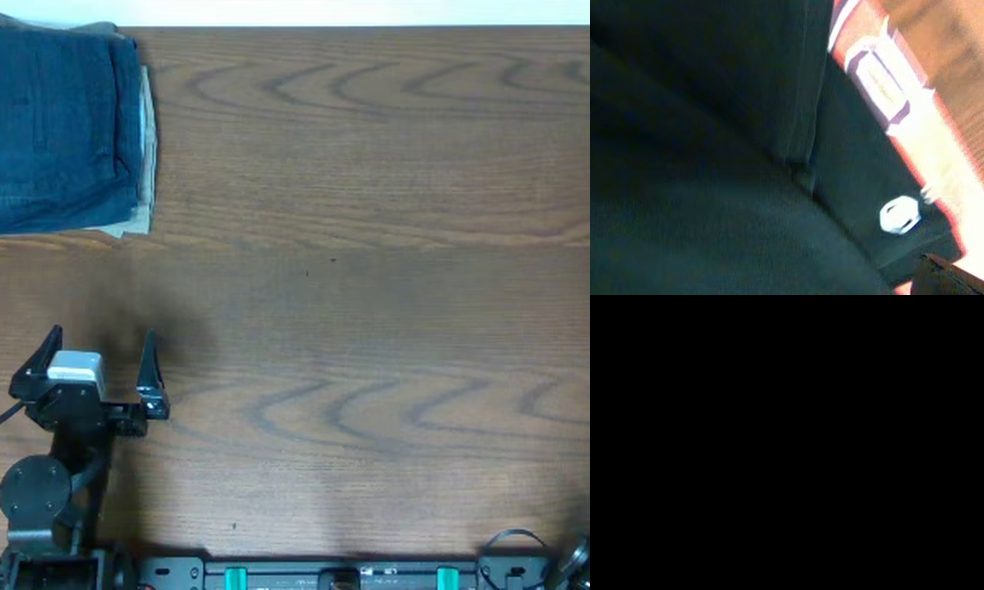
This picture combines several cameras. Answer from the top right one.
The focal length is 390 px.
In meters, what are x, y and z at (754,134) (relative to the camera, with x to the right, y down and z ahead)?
(-0.016, -0.006, 0.184)

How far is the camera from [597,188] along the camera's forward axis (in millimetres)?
151

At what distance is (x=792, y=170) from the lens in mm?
191

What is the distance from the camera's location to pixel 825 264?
0.189 m

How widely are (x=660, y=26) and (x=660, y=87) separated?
30mm

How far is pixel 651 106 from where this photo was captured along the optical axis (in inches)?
6.44

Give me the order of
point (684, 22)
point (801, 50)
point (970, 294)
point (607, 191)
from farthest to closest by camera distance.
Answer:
point (801, 50)
point (684, 22)
point (607, 191)
point (970, 294)

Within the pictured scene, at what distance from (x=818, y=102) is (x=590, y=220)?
12.1cm

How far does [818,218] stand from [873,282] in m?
0.043

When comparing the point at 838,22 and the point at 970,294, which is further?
the point at 838,22

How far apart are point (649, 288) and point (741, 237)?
45 mm

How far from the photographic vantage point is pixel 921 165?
0.237 metres

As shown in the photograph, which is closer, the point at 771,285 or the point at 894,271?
the point at 771,285

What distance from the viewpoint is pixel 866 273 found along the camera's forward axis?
19.7 cm

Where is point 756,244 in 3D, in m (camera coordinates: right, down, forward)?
(-0.014, 0.044, 0.176)

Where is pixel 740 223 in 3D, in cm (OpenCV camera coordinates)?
(-2.1, 3.4, 17.4)

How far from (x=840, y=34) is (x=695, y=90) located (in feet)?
0.296

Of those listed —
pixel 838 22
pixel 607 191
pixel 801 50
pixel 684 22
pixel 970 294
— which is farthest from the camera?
pixel 838 22

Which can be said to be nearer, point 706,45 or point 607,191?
point 607,191

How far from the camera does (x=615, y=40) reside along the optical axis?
0.164 meters

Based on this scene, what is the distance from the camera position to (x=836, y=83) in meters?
0.207

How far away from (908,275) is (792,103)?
0.104 m

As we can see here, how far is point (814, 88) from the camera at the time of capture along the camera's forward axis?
0.659ft
